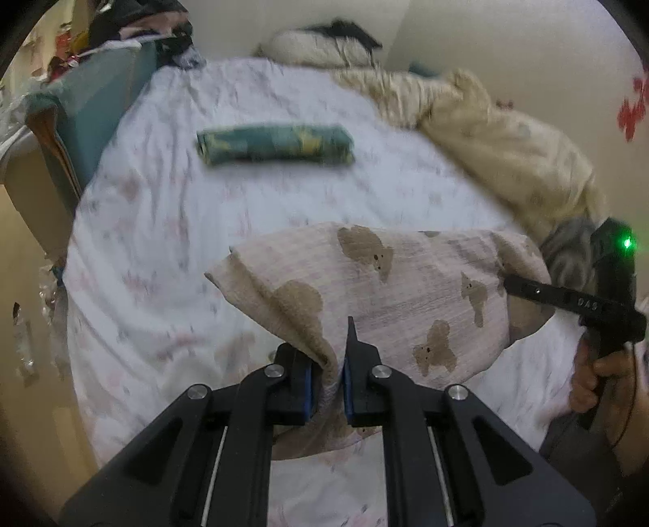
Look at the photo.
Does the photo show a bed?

Yes.

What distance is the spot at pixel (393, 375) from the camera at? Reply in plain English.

7.5 centimetres.

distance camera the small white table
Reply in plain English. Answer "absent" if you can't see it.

absent

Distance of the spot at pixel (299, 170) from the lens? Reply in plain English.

Estimated at 44.0 centimetres.

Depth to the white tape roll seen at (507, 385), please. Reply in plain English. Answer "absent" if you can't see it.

absent

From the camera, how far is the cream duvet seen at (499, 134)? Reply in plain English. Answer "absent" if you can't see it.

About 54.1 centimetres.

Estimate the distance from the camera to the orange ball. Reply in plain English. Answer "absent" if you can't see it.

absent

